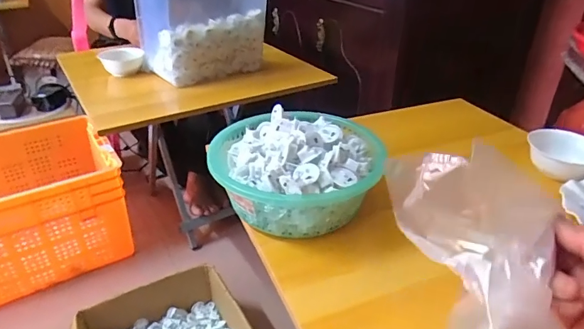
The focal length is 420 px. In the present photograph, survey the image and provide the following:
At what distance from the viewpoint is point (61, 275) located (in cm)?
113.0

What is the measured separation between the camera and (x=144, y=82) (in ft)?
3.553

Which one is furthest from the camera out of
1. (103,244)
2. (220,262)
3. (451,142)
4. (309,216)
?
(220,262)

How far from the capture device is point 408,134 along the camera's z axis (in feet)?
2.614

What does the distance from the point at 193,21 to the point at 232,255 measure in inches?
28.10

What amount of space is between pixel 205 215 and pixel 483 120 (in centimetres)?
81.9

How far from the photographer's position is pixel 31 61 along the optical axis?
5.801 ft

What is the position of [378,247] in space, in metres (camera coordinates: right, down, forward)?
(0.113, 0.109, 0.550)

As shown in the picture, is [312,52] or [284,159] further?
[312,52]

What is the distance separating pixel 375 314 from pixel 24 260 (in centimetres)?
96.9

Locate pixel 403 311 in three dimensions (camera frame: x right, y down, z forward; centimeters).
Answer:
(12.5, 16.5, 47.0)

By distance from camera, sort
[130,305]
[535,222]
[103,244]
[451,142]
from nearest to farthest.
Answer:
[535,222] → [451,142] → [130,305] → [103,244]

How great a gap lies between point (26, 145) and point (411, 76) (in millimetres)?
1255

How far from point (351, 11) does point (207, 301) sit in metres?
0.817

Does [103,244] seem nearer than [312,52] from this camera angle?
Yes

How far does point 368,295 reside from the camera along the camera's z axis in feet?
1.584

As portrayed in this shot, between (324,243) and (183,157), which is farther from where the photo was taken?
(183,157)

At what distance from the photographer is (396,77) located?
4.429 feet

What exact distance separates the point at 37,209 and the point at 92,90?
0.331m

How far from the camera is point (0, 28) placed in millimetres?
2291

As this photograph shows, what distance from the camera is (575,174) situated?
660mm

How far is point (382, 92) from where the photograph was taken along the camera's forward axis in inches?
54.90

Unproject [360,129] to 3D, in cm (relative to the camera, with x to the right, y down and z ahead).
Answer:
(10.3, -5.3, 63.8)
